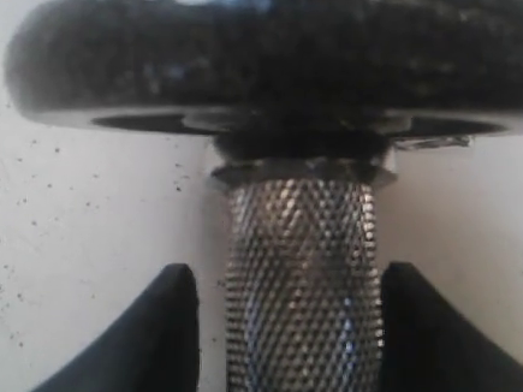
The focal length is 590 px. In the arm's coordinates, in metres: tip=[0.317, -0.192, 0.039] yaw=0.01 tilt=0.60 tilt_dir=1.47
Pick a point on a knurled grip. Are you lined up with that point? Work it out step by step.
Knurled grip: pixel (304, 296)
Spot straight below the gripper: (287, 306)
Gap right in the picture ≈ -0.002 m
Gap up in the picture ≈ 0.002 m
Picture right, in the arm's axes = (cos(yaw), sin(yaw)) = (cos(0.01), sin(0.01)) = (1.000, 0.010)
Picture up, in the arm's axes = (-sin(yaw), cos(yaw)) = (-0.010, 1.000)
Move = gap right × picture right + gap up × picture up = -0.002 × (1.000, 0.010) + 0.002 × (-0.010, 1.000) = (-0.002, 0.002) m
Target = tip + move = (0.317, -0.192) + (-0.002, 0.002) = (0.315, -0.190) m
Length of the move = √((-0.002)² + 0.002²) = 0.003 m
Lined up (within 0.02 m)? 0.003 < 0.02, so yes
